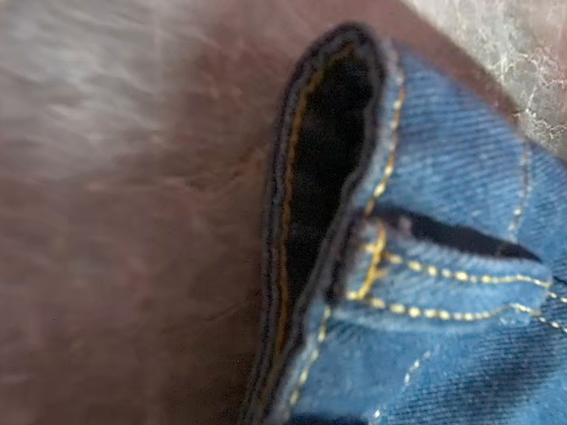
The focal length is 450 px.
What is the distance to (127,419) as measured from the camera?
81mm

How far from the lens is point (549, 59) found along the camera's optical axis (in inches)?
6.20

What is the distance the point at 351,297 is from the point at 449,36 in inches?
3.22

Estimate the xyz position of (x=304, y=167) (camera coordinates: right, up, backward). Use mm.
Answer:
(4, 8, -81)

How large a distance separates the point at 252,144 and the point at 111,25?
0.029 meters

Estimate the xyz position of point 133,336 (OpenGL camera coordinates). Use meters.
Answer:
(-0.024, -0.019, -0.078)

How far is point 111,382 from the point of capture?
0.255 ft

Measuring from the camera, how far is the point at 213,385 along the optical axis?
9.1 cm

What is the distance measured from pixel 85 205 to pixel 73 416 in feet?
0.103

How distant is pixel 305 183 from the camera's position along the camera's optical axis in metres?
0.082

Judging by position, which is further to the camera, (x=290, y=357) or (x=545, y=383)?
(x=545, y=383)

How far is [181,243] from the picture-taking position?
80 millimetres

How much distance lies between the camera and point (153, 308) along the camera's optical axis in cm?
7.9

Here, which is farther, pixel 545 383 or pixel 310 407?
pixel 545 383

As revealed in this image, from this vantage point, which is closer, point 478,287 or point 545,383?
point 478,287

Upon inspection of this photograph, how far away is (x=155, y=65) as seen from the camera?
0.070 meters

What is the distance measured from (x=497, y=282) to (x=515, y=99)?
0.299 feet

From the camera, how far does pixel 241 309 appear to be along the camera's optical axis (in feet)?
0.298

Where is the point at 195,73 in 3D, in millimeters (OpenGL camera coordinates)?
(-14, 21, -74)

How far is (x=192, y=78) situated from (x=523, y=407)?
101 millimetres
